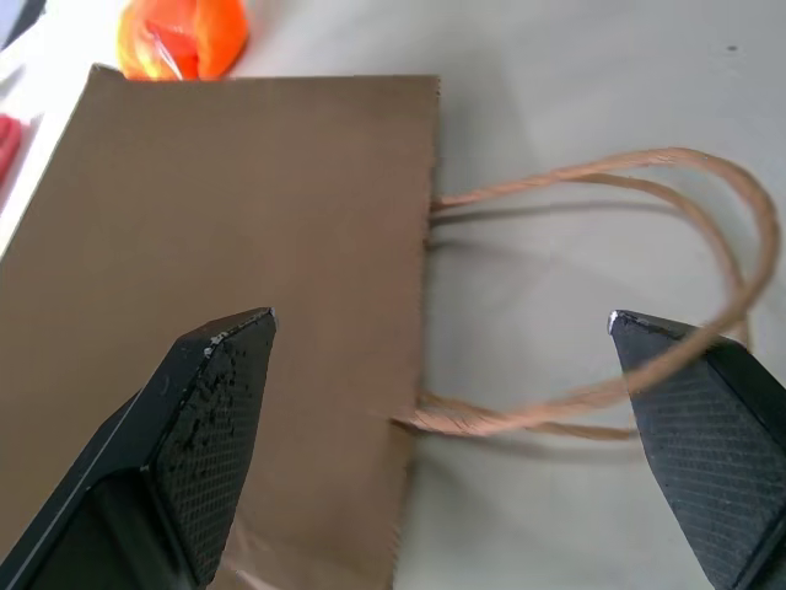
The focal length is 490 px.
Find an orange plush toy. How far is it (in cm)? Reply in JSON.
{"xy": [170, 39], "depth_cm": 29.8}
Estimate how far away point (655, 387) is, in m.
0.083
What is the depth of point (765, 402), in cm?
6.2
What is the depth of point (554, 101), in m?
0.168
